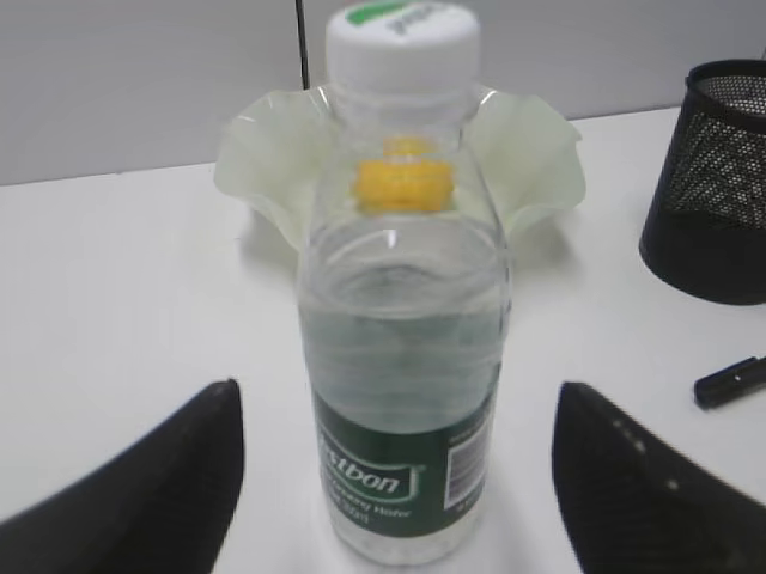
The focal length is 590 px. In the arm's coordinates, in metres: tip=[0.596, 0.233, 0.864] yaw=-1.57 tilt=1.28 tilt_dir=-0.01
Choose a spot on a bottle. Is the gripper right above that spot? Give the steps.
Bottle: pixel (401, 359)
Spot straight below the gripper: below the image
Offset right in the image: about 0.002 m
Offset up in the image: about 0.026 m
Image right, in the arm's axes = (cos(yaw), sin(yaw)) = (cos(-1.57), sin(-1.57)) = (0.001, -1.000)
Image up, in the arm's axes = (-sin(yaw), cos(yaw)) = (1.000, 0.001)
Move = offset right * image right + offset up * image up = 0.002 * (0.001, -1.000) + 0.026 * (1.000, 0.001) = (0.026, -0.002) m
Target = tip + move = (0.596, 0.233) + (0.026, -0.002) = (0.622, 0.231) m
Length of the move = sqrt(0.026^2 + (-0.002)^2) = 0.026 m
Lined up (within 0.02 m)? 0.026 >= 0.02, so no
